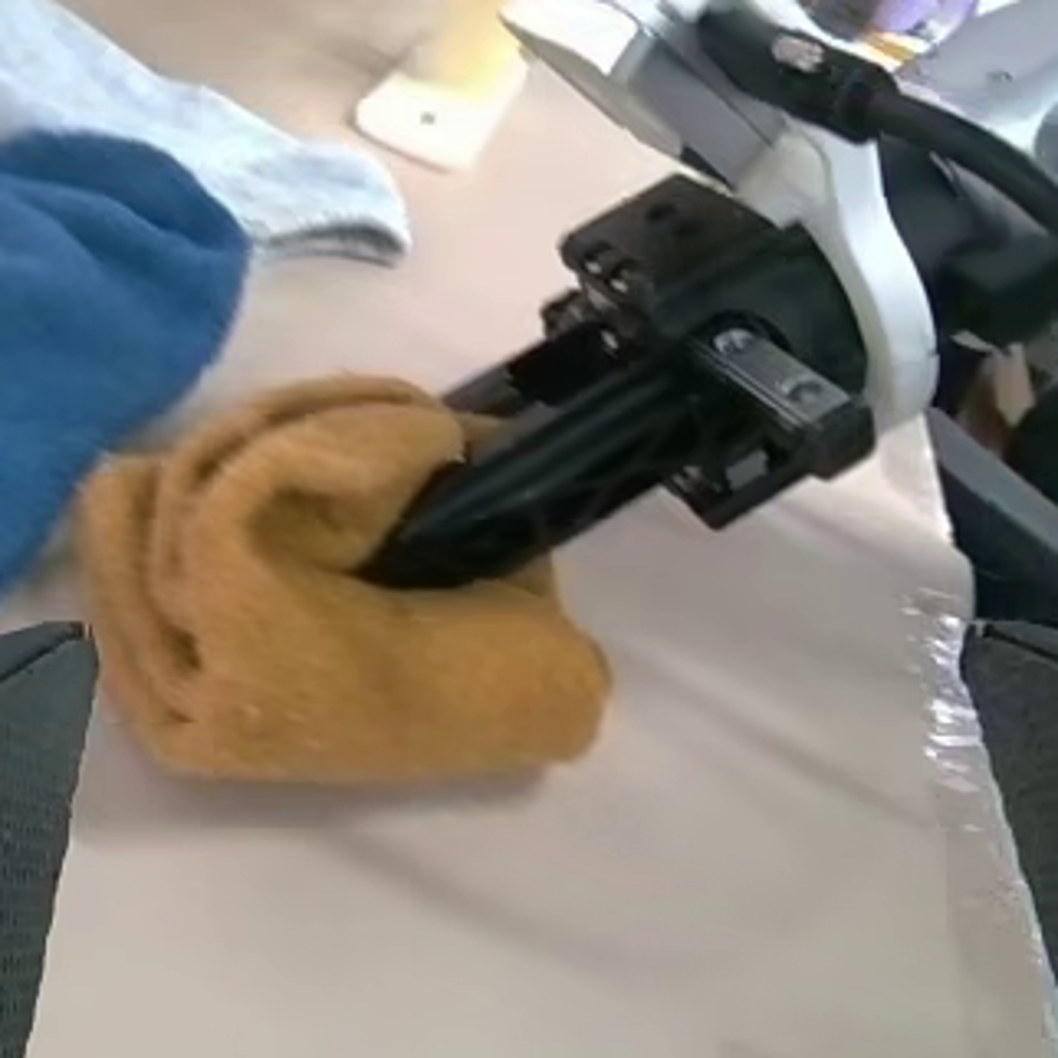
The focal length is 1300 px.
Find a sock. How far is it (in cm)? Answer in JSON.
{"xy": [261, 662], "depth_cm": 19.5}
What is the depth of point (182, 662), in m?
0.203
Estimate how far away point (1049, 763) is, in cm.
9.1
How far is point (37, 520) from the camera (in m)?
0.232
